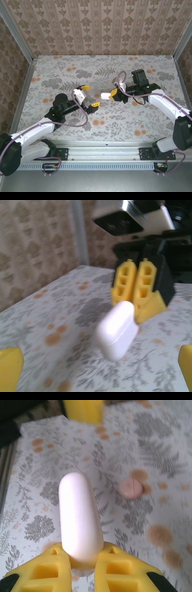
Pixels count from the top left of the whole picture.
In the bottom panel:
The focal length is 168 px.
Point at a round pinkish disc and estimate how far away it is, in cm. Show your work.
Location: (130, 488)
Endpoints: (118, 488), (143, 488)
Apparent span = 143 − 118 = 25 px
Physical span ≈ 5.0 cm
Distance = focal length × physical span ÷ apparent span = 168 × 5.0 ÷ 25 = 33.6 cm
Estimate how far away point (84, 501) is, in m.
0.089
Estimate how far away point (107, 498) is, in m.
0.359
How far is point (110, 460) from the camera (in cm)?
43.1
